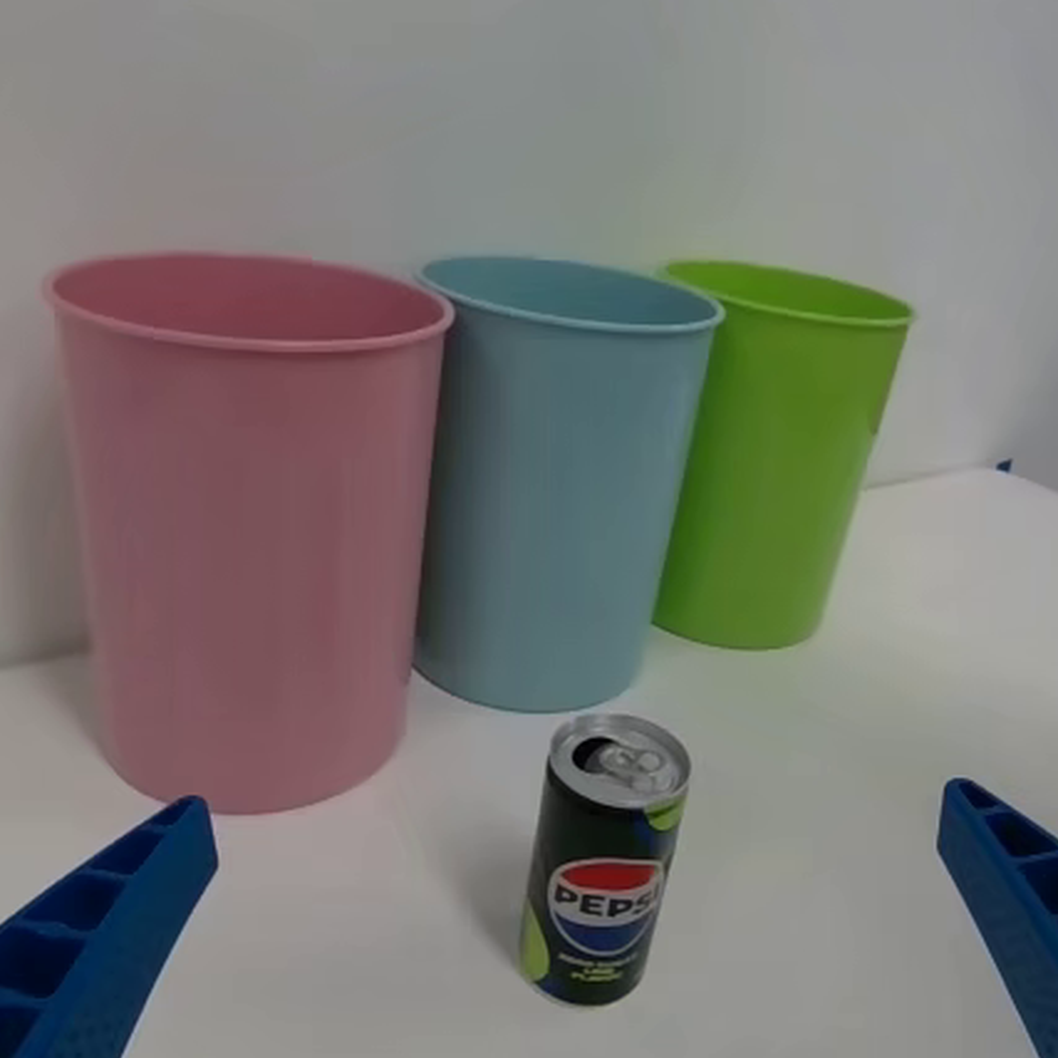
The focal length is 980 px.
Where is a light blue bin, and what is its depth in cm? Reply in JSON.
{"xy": [563, 429], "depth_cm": 46.8}
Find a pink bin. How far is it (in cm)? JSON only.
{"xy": [253, 491], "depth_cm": 37.3}
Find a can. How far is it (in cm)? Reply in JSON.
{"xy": [613, 811], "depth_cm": 33.4}
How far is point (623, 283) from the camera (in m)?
0.58
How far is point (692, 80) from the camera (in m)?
0.60
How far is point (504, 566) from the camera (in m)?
0.50
